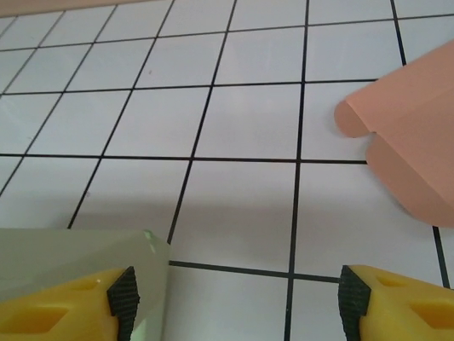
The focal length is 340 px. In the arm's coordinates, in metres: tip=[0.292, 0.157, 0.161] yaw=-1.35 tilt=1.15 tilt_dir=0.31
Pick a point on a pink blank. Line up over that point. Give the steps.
Pink blank: pixel (443, 141)
Where the gripper would land: below the picture
Error right in the picture: about 0.144 m
Error up in the picture: about 0.148 m
Picture right, in the arm's axes = (cos(yaw), sin(yaw)) = (cos(-1.35), sin(-1.35)) = (0.219, -0.976)
Picture up, in the arm's axes = (-sin(yaw), cos(yaw)) = (0.976, 0.219)
Move = error right * picture right + error up * picture up = 0.144 * (0.219, -0.976) + 0.148 * (0.976, 0.219) = (0.176, -0.108) m
Target = tip + move = (0.292, 0.157) + (0.176, -0.108) = (0.468, 0.049) m
Length of the move = sqrt(0.176^2 + (-0.108)^2) = 0.206 m
Lined up before moving (within 0.02 m)? 0.206 >= 0.02, so no
